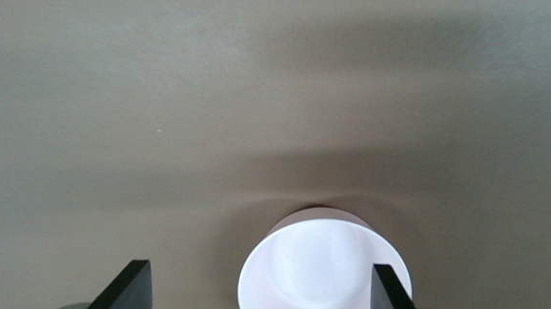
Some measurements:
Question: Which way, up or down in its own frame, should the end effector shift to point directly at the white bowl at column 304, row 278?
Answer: To aim directly at the white bowl at column 304, row 278, the end effector must shift, in its own frame, down.

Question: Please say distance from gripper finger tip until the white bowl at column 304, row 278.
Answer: The gap between the jaw tips and the white bowl at column 304, row 278 is about 147 millimeters.

